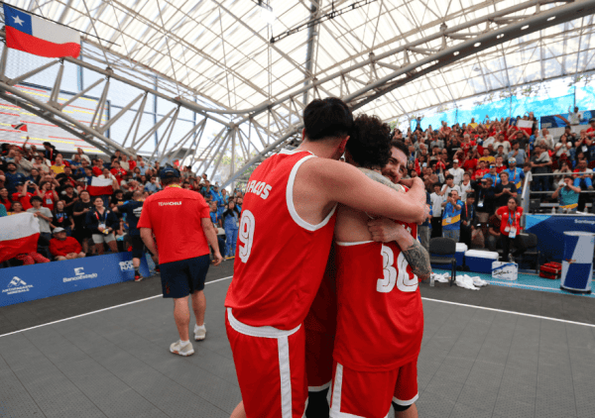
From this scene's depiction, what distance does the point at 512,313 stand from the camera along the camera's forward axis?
4461mm

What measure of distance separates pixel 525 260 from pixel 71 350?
28.1ft

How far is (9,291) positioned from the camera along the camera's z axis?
5.23 metres

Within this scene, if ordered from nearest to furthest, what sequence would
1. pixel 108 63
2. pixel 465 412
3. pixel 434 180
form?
pixel 465 412 < pixel 434 180 < pixel 108 63

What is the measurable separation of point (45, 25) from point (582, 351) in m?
14.1

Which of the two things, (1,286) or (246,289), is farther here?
(1,286)

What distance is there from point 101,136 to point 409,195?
15904mm

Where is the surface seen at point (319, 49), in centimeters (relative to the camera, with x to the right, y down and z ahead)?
(129, -926, 1841)

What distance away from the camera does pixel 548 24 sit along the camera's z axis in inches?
346

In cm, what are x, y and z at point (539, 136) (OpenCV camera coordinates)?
(818, -246, 1073)

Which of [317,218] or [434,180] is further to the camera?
[434,180]

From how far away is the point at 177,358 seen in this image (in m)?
3.25

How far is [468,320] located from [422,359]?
1.45 meters

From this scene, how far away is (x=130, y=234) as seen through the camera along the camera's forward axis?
268 inches

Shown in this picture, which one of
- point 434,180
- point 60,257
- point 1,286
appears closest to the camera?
point 1,286

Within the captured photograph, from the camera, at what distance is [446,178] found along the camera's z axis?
27.5 ft

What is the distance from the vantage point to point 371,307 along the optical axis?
132cm

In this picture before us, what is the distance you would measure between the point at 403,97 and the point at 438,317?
87.6 ft

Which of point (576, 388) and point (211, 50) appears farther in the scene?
point (211, 50)

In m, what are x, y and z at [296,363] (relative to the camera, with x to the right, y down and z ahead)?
(-0.01, 0.64, 1.32)

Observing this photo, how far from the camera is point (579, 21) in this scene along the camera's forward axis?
19.3 metres

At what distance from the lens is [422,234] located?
265 inches

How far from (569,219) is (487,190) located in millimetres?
1835
